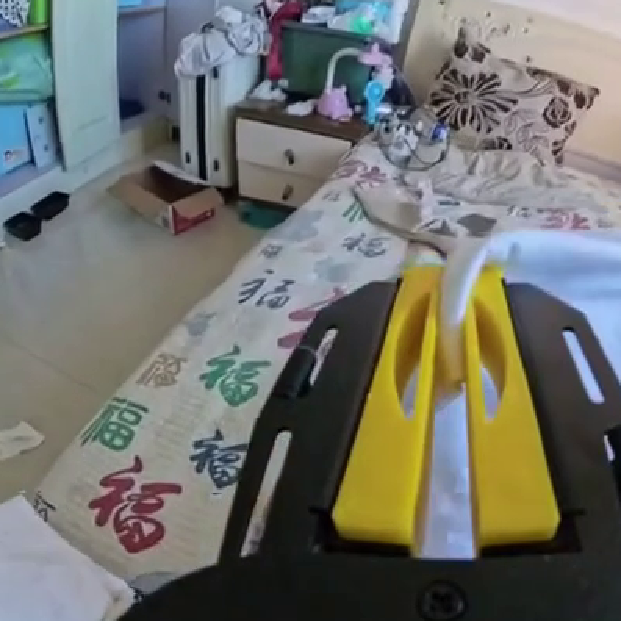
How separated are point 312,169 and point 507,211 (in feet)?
2.481

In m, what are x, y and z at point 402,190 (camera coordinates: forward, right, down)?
(1.109, 0.233, -0.315)

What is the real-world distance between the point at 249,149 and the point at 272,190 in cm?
18.4

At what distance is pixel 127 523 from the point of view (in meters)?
0.488

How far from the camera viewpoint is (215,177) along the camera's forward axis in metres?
1.878

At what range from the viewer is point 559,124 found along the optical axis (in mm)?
1313

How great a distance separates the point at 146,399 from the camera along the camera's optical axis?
63.3 cm

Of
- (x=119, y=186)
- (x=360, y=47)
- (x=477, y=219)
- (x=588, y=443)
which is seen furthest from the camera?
(x=119, y=186)

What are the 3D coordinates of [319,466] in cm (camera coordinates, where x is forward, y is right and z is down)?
(7.5, 0.1, 2.7)

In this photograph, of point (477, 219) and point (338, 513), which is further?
point (477, 219)

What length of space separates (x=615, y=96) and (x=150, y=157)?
2.299m

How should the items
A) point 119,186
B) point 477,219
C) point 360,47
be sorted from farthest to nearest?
1. point 119,186
2. point 360,47
3. point 477,219

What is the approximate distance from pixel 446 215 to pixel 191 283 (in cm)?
92.0

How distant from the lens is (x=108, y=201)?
192.0cm

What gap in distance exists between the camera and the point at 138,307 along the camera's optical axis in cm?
144.1

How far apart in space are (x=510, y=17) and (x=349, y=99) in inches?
29.73

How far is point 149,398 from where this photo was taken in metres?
0.634

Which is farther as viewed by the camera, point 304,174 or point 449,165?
point 304,174

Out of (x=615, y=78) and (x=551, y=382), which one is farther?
(x=615, y=78)

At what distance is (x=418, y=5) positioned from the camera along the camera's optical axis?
4.953ft

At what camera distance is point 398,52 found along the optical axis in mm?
1628

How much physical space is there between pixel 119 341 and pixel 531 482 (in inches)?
55.34

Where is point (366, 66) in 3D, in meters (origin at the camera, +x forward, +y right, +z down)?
(1.453, 0.163, -0.885)
